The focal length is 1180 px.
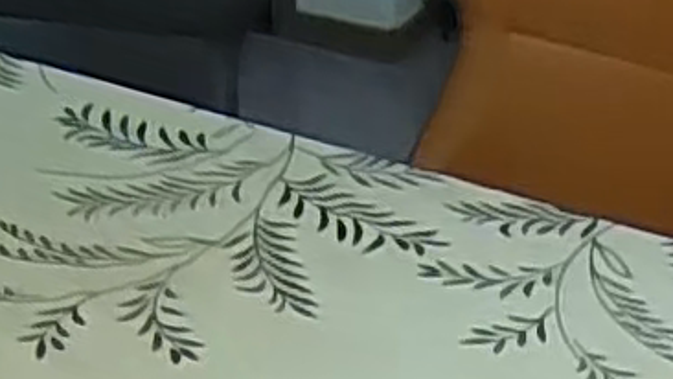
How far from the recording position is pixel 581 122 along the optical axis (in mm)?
1352

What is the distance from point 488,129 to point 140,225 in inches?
28.15

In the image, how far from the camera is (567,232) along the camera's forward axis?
0.76 meters

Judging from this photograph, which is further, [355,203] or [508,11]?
[508,11]

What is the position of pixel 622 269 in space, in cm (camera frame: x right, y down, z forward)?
(17.9, 5.0, 72.6)

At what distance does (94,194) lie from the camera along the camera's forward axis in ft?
2.71

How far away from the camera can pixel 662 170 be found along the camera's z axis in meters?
1.35

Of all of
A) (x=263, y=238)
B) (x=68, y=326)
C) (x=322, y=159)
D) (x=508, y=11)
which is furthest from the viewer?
(x=508, y=11)

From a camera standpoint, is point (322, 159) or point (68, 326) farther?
point (322, 159)

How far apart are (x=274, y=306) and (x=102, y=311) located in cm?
10.1

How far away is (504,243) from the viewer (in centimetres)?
75.4

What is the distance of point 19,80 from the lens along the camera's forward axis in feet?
3.25

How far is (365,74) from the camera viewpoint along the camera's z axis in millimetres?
2914

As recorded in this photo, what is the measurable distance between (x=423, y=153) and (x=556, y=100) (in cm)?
20.5

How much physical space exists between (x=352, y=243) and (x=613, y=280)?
16.9 centimetres

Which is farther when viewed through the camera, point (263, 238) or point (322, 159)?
point (322, 159)

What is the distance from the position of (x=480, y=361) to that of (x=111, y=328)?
0.703ft

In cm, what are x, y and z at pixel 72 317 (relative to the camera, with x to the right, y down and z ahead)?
(-15.4, 7.5, 69.9)

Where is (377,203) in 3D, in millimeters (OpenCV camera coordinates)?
(28, 10, 804)

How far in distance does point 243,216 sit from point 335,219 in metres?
0.06

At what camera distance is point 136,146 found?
2.912 ft

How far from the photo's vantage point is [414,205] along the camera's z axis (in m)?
0.80

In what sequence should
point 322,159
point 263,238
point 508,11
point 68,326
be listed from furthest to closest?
1. point 508,11
2. point 322,159
3. point 263,238
4. point 68,326
